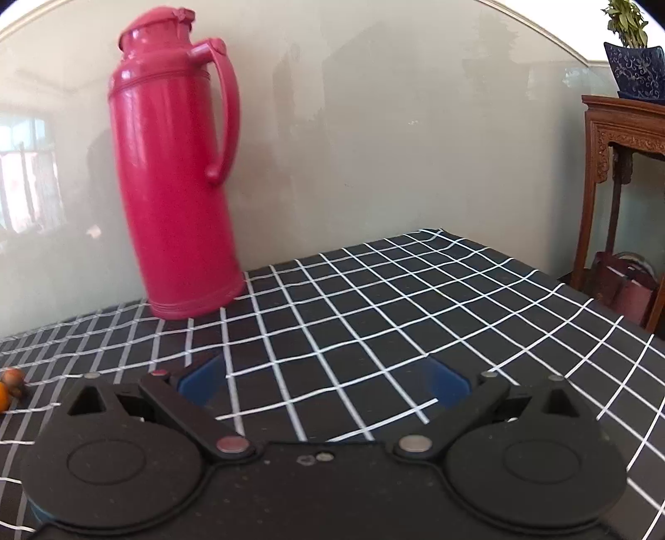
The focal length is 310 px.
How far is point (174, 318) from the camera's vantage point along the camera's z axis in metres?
0.329

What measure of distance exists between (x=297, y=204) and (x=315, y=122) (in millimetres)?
132

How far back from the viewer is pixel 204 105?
280mm

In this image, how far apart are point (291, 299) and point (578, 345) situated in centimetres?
30.8

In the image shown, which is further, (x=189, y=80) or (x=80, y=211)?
(x=80, y=211)

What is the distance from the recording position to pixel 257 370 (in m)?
0.245

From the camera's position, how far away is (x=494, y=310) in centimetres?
28.1

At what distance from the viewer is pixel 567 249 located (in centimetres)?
79.5

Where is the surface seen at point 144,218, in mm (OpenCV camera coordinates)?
(-200, -70, 295)

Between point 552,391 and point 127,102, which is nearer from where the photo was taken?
point 552,391

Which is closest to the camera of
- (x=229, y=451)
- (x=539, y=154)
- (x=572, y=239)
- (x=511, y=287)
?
(x=229, y=451)

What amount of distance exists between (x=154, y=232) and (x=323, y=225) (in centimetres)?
26.4

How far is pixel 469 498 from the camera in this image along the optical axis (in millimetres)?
38

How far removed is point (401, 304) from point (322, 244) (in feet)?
0.696

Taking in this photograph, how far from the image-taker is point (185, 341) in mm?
290

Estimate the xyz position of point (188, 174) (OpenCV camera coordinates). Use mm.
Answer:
(-145, -114, 289)

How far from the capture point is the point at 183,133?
0.271 metres

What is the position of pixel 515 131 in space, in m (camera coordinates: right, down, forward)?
(0.441, -0.353, 0.557)

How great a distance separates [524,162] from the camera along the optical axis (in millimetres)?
597

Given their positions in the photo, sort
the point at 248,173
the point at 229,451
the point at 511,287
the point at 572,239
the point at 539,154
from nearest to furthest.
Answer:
the point at 229,451, the point at 511,287, the point at 248,173, the point at 539,154, the point at 572,239

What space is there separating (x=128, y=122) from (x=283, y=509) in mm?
361

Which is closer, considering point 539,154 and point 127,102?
point 127,102

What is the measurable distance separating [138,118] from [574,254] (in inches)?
47.80
